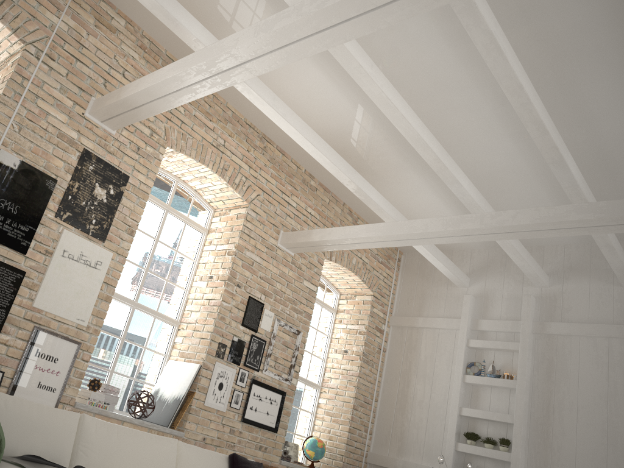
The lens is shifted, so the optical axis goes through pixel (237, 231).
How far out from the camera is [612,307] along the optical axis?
23.7 ft

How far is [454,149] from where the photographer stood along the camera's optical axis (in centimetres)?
659

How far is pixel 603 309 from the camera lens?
730 centimetres

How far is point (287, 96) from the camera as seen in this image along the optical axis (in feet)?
21.3

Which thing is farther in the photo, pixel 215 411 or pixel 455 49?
pixel 215 411

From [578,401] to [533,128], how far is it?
13.8 ft

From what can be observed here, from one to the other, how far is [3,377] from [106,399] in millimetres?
1291

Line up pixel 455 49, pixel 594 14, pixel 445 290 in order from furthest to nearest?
pixel 445 290, pixel 455 49, pixel 594 14

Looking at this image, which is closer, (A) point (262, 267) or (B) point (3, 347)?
(B) point (3, 347)

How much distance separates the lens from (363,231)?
6.51 metres

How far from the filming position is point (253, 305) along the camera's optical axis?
6963mm

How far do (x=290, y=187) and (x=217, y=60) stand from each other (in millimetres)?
3698

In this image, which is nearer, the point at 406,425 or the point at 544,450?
the point at 544,450

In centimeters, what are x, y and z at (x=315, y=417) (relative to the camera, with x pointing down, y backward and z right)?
(298, -872, 127)

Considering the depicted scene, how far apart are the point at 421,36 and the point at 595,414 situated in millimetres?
5285

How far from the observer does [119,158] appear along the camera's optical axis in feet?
18.8

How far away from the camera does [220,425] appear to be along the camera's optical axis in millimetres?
6436

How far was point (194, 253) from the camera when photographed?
23.8 ft

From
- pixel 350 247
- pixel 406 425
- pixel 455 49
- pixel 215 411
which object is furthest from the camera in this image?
pixel 406 425

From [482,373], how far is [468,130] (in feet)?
12.3

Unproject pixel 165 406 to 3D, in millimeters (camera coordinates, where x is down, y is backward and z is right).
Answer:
(1988, -6152, -812)

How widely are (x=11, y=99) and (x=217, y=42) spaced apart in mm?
2068

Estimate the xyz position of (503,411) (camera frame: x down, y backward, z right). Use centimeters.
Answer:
(251, -757, 371)
